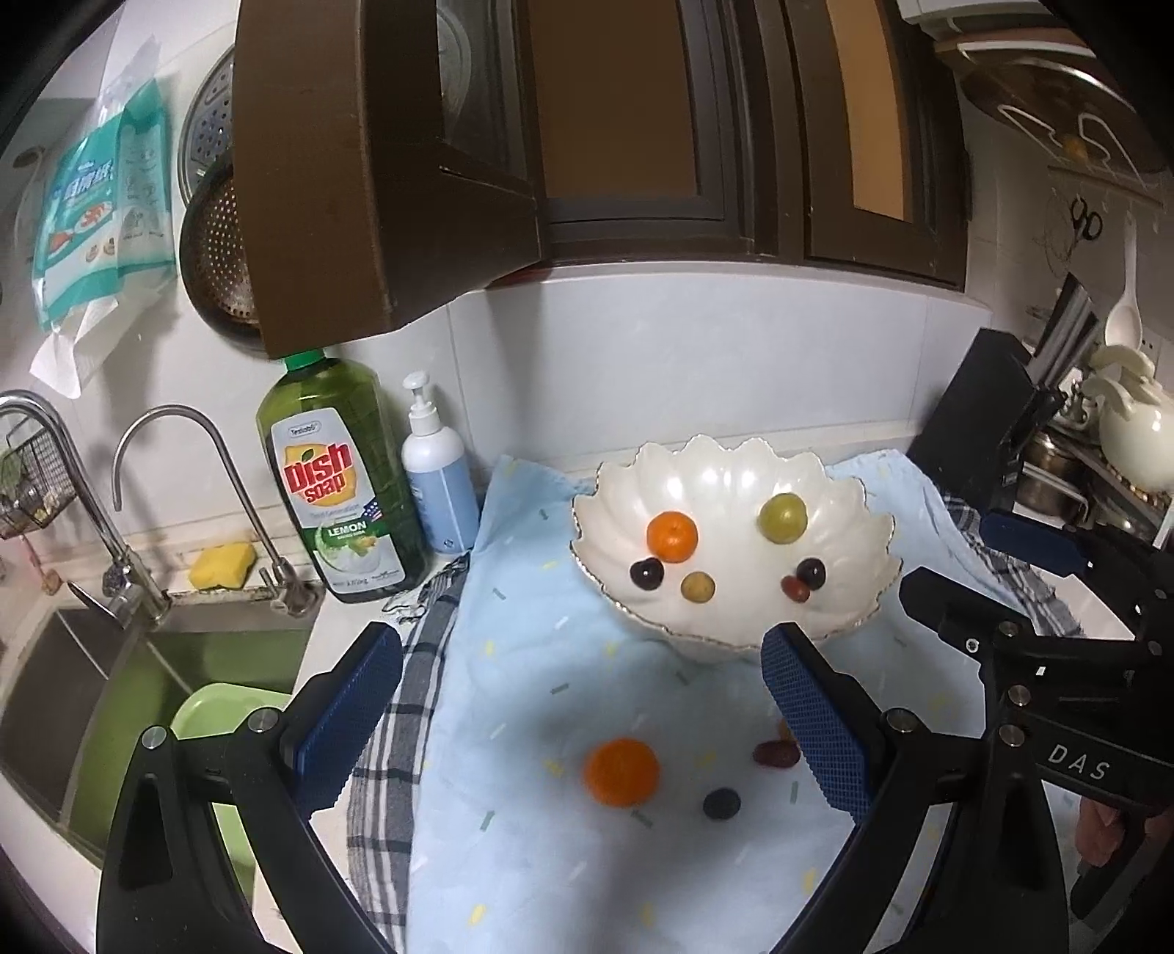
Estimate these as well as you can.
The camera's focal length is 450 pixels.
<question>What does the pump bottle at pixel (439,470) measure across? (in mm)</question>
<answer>About 57 millimetres across.</answer>
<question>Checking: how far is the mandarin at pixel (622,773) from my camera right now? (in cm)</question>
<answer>It's 22.3 centimetres away.</answer>
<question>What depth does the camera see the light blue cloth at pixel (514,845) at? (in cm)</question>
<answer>The depth is 20.7 centimetres.</answer>
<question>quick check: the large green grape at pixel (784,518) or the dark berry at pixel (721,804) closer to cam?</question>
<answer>The dark berry, by the look of it.</answer>
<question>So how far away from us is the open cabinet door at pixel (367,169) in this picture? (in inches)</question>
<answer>It's 3.7 inches away.</answer>
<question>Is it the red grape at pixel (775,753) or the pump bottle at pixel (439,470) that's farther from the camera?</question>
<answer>The pump bottle is farther.</answer>
